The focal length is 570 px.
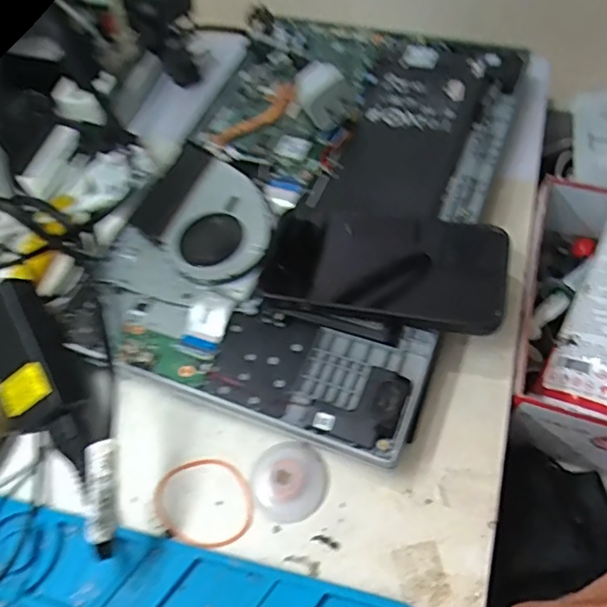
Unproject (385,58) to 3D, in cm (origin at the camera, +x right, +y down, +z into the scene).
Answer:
(7.1, -21.2, 49.6)

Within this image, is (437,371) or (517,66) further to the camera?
(517,66)

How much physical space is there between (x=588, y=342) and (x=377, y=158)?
0.191m

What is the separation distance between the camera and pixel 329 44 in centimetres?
51.8

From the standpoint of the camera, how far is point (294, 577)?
0.296 metres

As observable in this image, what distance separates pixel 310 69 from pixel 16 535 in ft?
1.192

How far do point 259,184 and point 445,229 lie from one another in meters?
0.144

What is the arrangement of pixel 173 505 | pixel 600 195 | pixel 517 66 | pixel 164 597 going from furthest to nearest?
pixel 517 66 → pixel 600 195 → pixel 173 505 → pixel 164 597

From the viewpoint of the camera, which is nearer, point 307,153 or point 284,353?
point 284,353

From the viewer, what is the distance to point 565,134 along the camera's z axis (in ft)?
1.640

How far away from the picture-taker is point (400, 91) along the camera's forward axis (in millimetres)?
464

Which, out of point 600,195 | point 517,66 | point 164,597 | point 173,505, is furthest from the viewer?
point 517,66

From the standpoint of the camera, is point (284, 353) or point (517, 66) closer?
point (284, 353)

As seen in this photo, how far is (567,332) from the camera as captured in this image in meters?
0.374

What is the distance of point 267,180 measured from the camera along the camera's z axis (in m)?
0.430

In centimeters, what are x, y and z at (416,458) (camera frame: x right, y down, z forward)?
(6.4, 8.9, 32.6)

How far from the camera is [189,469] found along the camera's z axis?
0.341 m

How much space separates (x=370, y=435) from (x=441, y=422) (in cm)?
5.1

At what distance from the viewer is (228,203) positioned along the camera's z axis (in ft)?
1.361

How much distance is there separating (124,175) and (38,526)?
249 mm

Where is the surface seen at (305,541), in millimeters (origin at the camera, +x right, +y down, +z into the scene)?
(1, 129, 310)

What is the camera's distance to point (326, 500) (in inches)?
12.58

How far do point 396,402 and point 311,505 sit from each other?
0.244ft
